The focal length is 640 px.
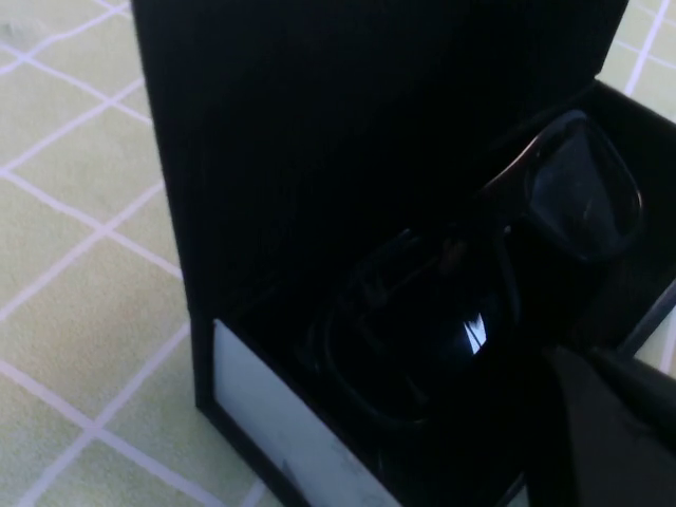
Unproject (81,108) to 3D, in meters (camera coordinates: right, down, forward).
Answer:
(-0.086, -0.053, 0.220)

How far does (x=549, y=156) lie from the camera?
0.15 metres

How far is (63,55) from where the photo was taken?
0.782ft

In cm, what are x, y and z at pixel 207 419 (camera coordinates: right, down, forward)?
(-3.0, 3.8, 15.4)

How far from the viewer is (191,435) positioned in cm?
15.1

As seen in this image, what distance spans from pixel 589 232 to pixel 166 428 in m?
0.11

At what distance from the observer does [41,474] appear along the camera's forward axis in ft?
0.46

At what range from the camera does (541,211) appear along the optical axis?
14.5 centimetres

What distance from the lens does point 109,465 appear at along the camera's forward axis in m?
0.14

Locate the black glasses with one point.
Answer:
[584,198]

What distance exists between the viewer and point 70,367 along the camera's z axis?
15.7 cm

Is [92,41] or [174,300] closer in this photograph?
[174,300]

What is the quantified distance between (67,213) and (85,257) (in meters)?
0.02

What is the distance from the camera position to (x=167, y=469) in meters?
0.14

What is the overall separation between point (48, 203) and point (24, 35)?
0.09 meters

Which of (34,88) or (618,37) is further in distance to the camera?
(618,37)

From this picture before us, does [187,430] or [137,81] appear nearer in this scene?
[187,430]

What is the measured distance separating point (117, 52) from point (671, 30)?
27.4cm
